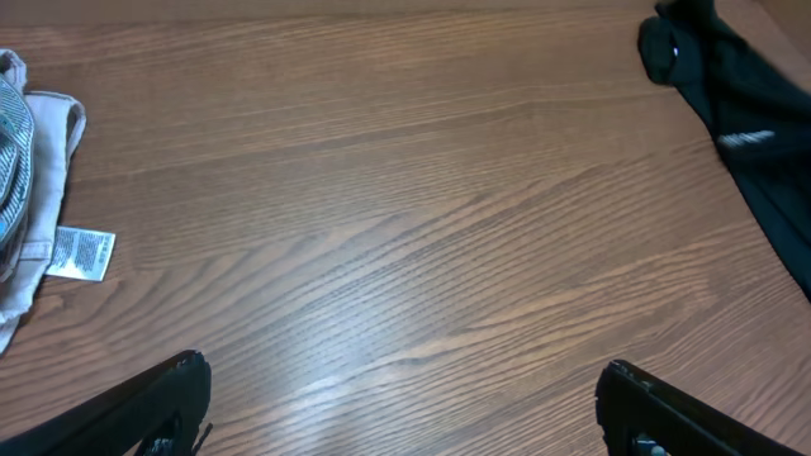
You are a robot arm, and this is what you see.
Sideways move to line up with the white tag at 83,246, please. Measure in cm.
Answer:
Something like 24.1 cm left.
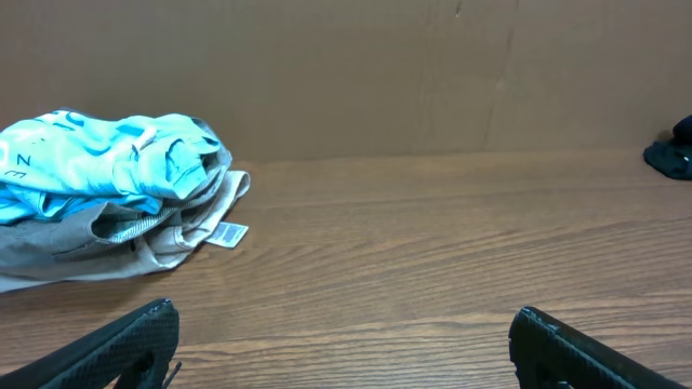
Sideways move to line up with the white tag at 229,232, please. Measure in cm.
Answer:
Something like 13.8 cm left.
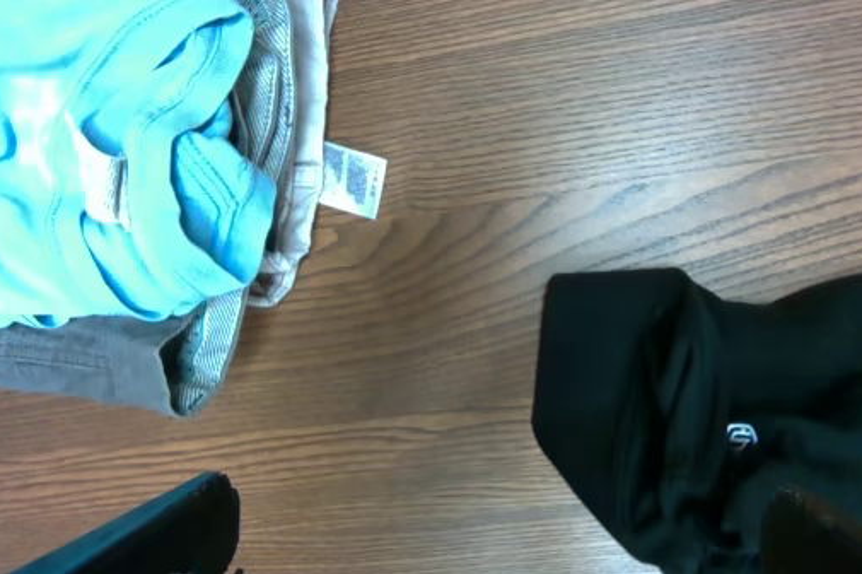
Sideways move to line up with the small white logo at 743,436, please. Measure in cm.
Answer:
Something like 11.7 cm right.
